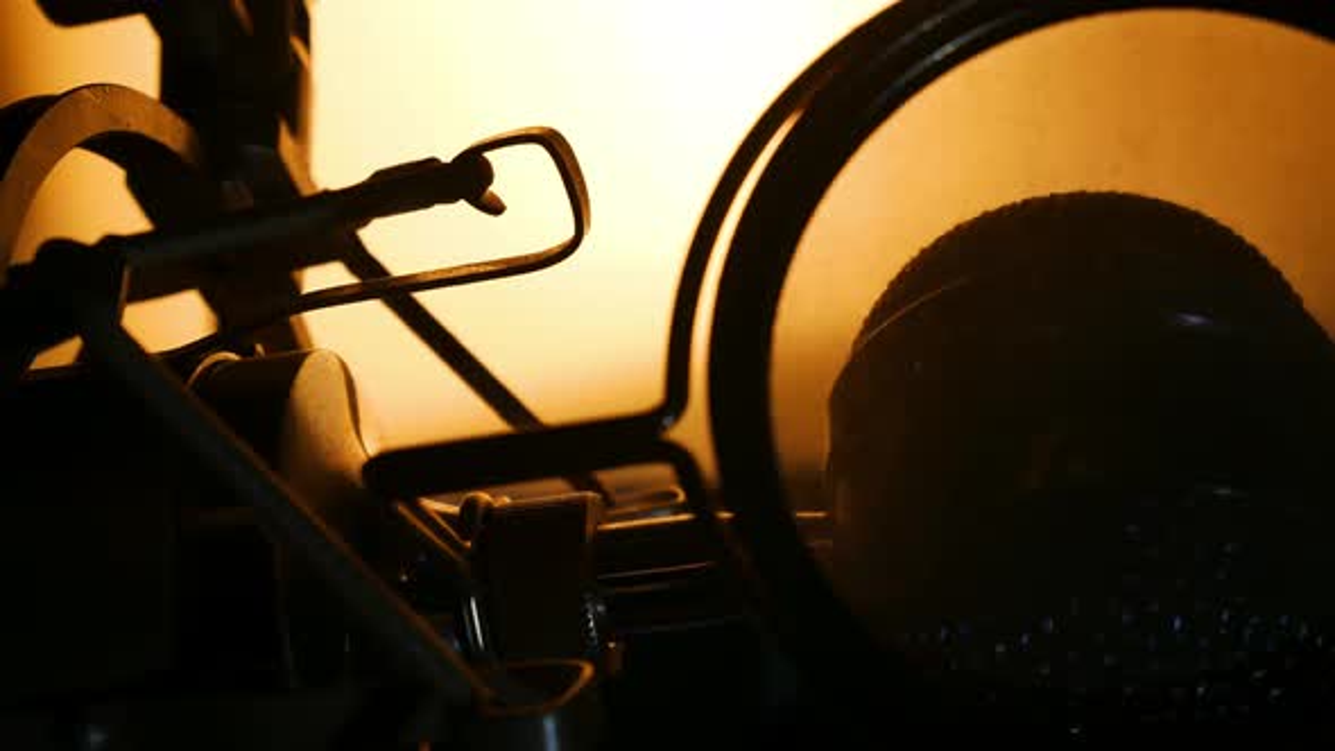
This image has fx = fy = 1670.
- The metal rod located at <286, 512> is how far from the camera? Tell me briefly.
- It's about 21.7cm away.
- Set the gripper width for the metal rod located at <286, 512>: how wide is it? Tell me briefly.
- About 0.5cm, judging by the image.
